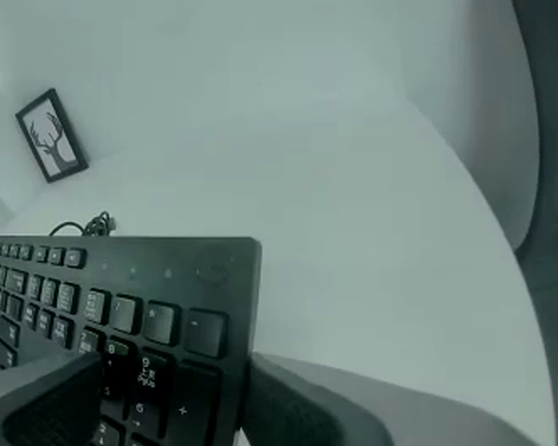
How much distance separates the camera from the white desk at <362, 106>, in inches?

14.7

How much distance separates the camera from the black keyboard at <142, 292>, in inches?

3.6

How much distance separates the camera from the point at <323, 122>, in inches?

14.1

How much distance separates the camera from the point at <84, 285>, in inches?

3.6

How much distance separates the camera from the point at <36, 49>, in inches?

11.6

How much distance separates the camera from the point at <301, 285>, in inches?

7.4

